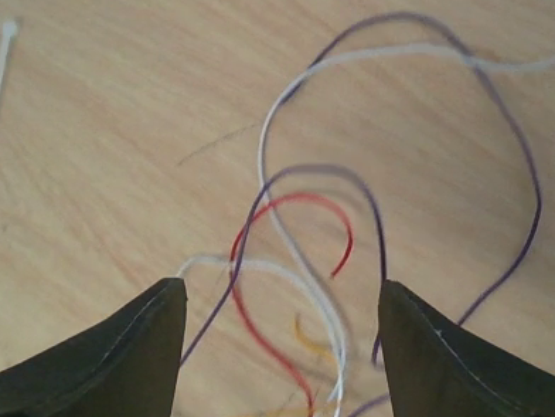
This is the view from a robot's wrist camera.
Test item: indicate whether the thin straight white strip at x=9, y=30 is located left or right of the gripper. left
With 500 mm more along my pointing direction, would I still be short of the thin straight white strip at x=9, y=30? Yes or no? no
